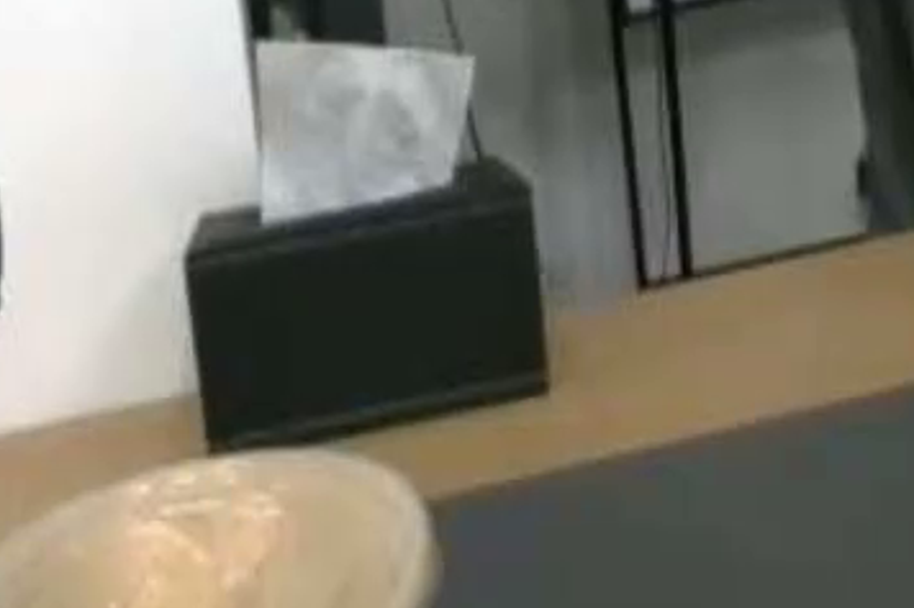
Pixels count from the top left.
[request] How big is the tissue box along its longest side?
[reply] I make the tissue box about 196 millimeters.
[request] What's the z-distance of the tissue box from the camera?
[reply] I'd estimate 705 millimeters.
